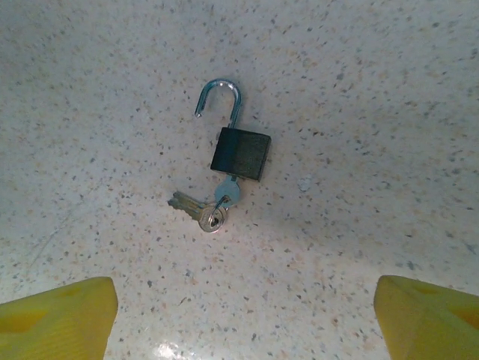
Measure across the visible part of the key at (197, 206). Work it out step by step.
Physical size ~ 3.8 cm
Endpoints: (177, 191), (222, 225)
Apparent size = sqrt((222 - 177)**2 + (225 - 191)**2) = 56 px
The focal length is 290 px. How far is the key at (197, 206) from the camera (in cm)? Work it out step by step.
Distance = focal length * physical size / apparent size = 290 * 3.8 / 56 = 19.7 cm
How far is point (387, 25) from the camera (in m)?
0.181
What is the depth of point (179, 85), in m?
0.205
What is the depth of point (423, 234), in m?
0.160
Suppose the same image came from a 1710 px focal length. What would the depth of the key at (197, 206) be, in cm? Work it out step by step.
Distance = focal length * physical size / apparent size = 1710 * 3.8 / 56 = 116.0 cm
